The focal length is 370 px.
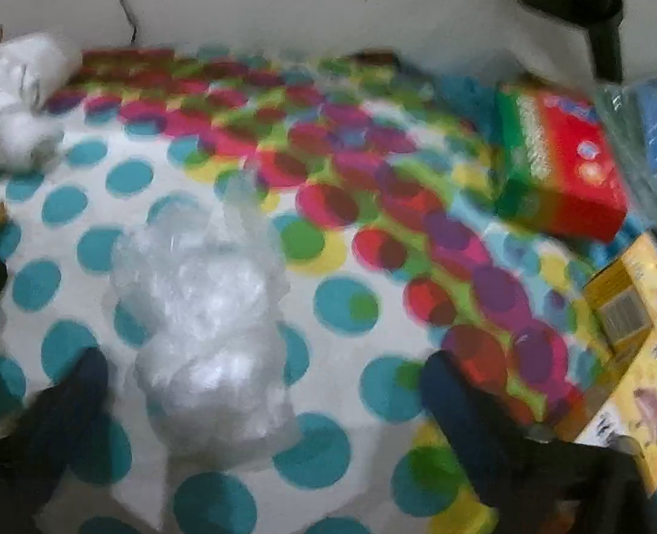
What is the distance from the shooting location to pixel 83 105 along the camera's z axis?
17.7 centimetres

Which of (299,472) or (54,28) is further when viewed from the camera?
(54,28)

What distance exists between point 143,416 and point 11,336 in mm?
62

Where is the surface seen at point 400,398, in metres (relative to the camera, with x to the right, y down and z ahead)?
(0.025, 0.044, 0.120)

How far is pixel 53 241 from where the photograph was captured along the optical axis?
4.91 inches

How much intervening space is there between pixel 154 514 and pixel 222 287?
73mm

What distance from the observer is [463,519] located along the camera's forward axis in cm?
9.9

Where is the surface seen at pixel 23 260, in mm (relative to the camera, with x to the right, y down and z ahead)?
(-125, -1, 117)

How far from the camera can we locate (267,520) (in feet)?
0.298

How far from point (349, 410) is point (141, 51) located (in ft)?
0.910

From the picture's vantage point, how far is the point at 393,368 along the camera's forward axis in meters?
0.126

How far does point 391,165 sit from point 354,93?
0.237 feet

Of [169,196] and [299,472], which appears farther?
[169,196]

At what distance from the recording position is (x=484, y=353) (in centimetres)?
13.6

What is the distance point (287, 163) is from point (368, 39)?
0.494ft

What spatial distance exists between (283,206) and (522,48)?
0.252m

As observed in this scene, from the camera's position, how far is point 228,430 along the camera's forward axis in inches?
3.12

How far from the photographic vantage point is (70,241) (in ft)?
0.415

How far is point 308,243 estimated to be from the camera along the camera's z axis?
0.149 m

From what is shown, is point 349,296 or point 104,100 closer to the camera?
point 349,296

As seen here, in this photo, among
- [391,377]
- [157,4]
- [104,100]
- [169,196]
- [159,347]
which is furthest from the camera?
[157,4]

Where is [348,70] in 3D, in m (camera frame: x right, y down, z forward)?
(0.019, -0.141, 0.244)

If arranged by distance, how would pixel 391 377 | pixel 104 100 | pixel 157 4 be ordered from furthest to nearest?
pixel 157 4, pixel 104 100, pixel 391 377
